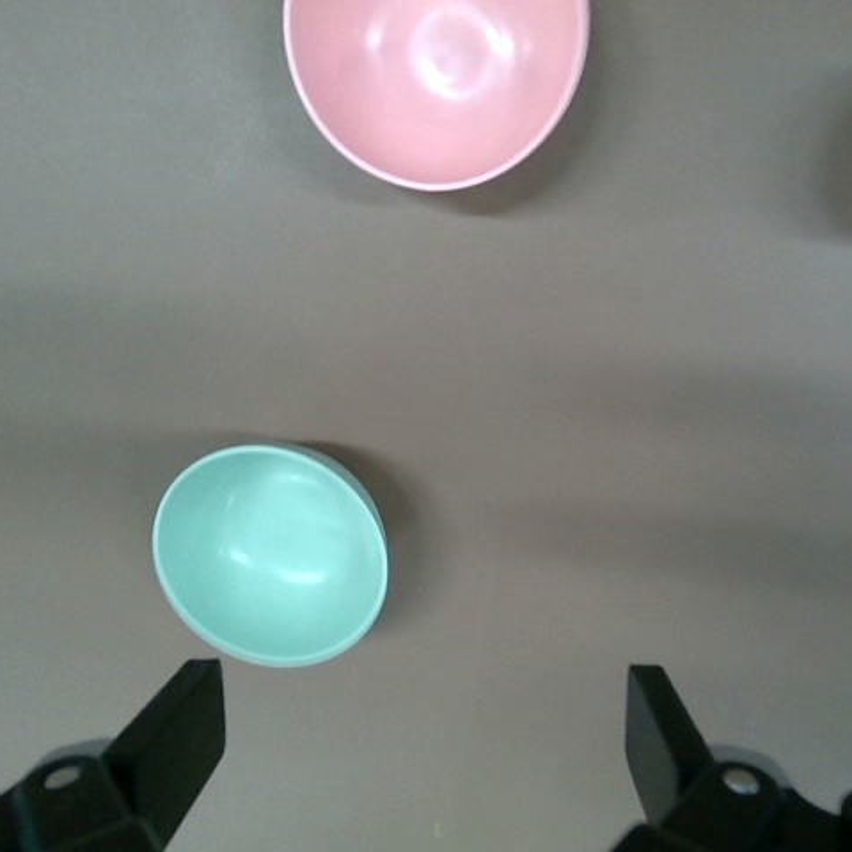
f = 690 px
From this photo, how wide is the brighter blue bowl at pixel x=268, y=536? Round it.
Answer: Approximately 0.13 m.
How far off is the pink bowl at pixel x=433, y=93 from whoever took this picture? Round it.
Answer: Approximately 0.35 m.
